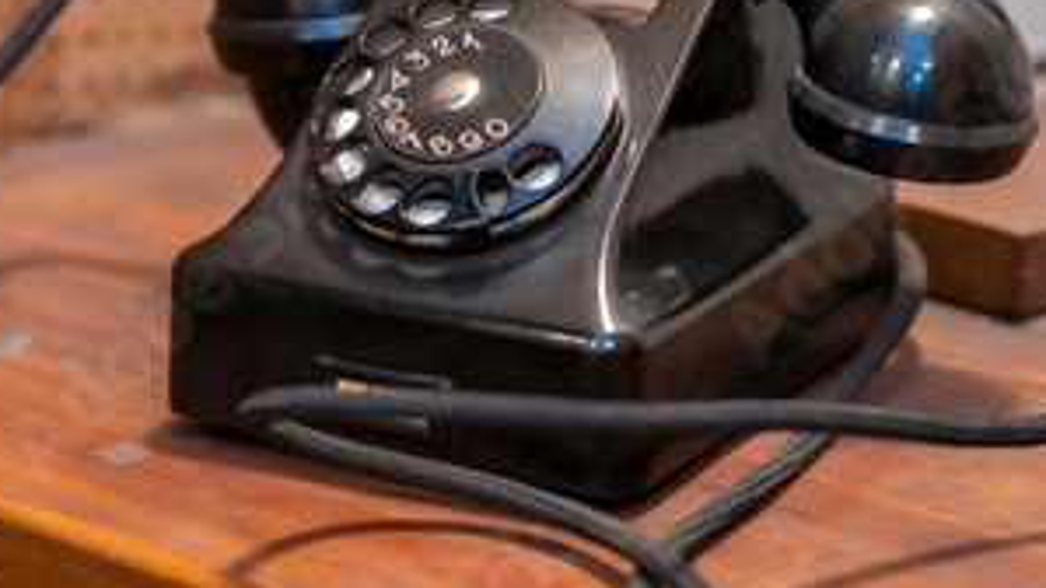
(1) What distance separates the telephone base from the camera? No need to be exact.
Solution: Roughly 0.79m.
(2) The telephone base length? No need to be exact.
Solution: Roughly 0.20m.
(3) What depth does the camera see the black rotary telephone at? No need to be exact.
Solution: Roughly 0.81m.
